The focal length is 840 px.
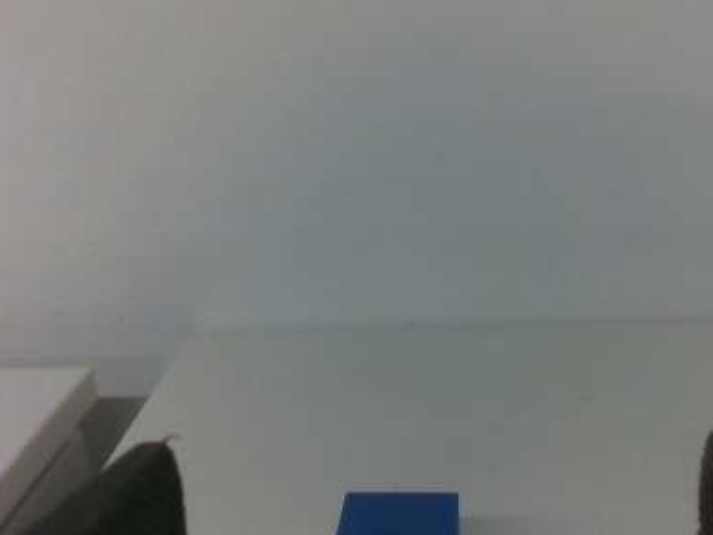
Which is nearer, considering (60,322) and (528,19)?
(528,19)

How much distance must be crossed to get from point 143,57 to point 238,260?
0.161 metres

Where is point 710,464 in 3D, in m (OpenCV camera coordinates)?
(0.047, 0.026, 0.109)

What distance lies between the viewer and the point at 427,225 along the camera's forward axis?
630 millimetres

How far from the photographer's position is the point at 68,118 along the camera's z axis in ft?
2.070

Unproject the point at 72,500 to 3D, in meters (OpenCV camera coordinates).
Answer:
(-0.033, 0.027, 0.101)

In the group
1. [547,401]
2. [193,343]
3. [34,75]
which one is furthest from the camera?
[193,343]

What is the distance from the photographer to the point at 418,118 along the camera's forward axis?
1.974ft

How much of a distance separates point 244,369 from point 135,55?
0.233 meters

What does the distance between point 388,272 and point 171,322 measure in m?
0.179

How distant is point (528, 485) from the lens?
0.458 metres

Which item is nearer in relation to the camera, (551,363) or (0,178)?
(551,363)

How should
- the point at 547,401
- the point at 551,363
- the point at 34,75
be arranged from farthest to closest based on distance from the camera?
the point at 34,75 > the point at 551,363 > the point at 547,401

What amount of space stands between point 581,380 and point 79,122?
0.399m

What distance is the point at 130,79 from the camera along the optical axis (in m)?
0.615

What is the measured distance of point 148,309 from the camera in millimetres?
683

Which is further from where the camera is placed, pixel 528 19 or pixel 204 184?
pixel 204 184

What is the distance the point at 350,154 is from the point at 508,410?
0.218 meters

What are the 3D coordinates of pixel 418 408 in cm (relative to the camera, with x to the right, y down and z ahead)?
(4.0, 9.1, 54.3)

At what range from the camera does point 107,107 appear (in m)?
0.625

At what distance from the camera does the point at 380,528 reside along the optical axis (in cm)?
35.7

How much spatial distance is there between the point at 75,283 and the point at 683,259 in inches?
18.37

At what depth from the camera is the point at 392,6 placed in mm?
577
